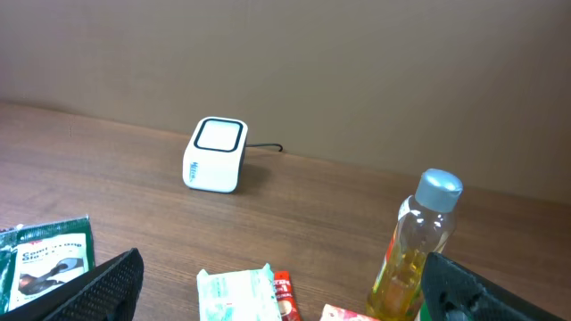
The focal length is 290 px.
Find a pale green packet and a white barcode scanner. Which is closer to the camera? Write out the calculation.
Pale green packet: pixel (236, 294), depth ≈ 26.3 cm
White barcode scanner: pixel (212, 160), depth ≈ 45.3 cm
Comparison: 26.3 < 45.3
Closer: pale green packet
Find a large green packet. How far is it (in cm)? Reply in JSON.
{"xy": [46, 250], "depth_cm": 30.9}
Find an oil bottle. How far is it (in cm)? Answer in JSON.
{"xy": [426, 223], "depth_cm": 23.5}
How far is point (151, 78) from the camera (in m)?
0.638
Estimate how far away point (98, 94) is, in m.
0.680
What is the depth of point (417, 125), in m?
0.571
